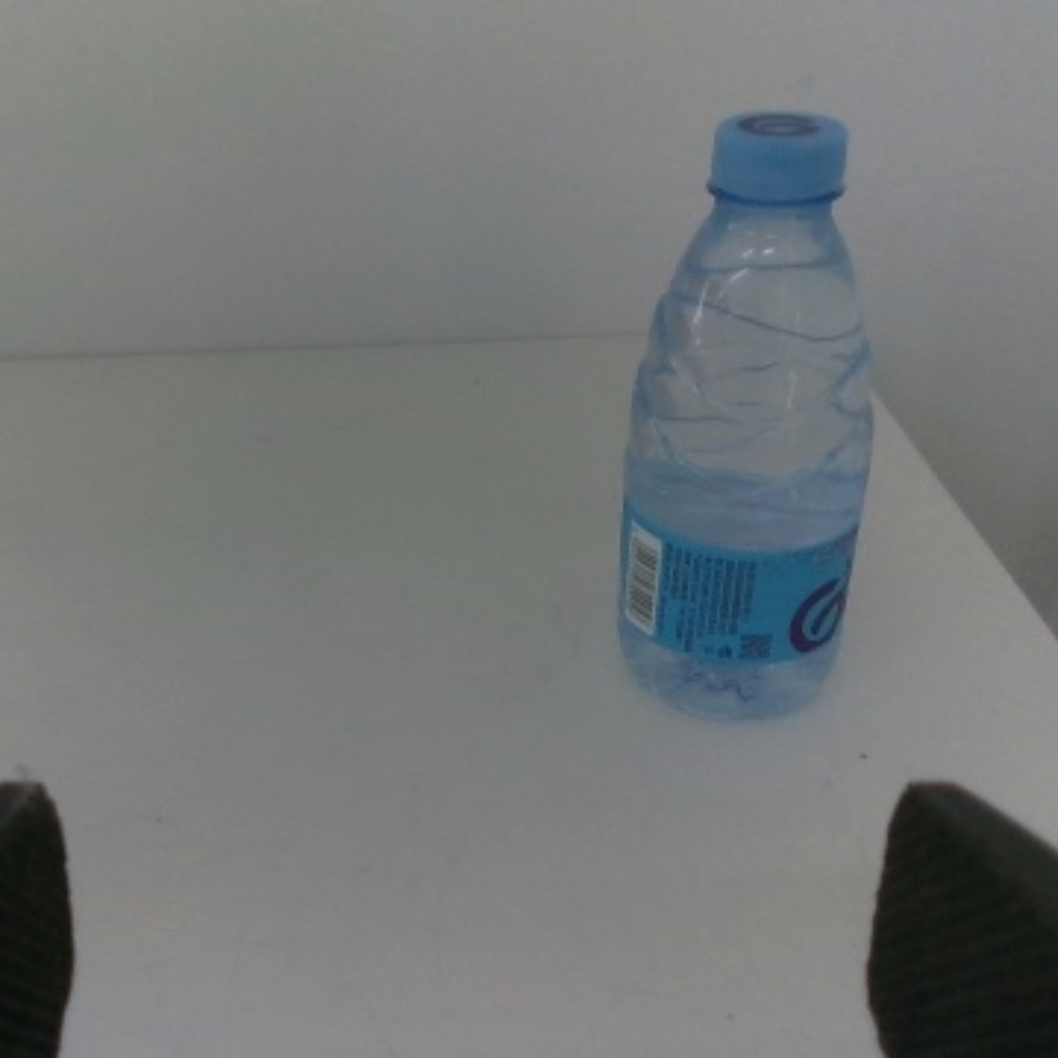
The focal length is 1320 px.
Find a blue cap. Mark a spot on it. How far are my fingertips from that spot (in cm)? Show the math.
Where the fingertips would meet: pixel (465, 894), depth ≈ 11.9 cm
Blue cap: pixel (777, 163), depth ≈ 31.0 cm
Ahead = object depth - fingertip depth = 31.0 - 11.9 = 19.1 cm
Right of the fingertips ≈ 8.4 cm
Down from the fingertips ≈ -11.9 cm
Total distance = √(ahead² + right² + down²) = √(19.1² + 8.4² + (-11.9)²) = 24.0 cm
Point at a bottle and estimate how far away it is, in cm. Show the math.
Pixel: (750, 398)
Edges: (721, 714), (783, 114)
Size in the image = √((783 - 721)² + (714 - 114)²) = 603 px
True size ≈ 16.7 cm
Depth = focal length × true size / size in the image = 1320 × 16.7 / 603 = 36.6 cm
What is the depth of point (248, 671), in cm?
42.4
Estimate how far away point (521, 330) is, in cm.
63.5
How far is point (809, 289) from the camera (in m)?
0.330
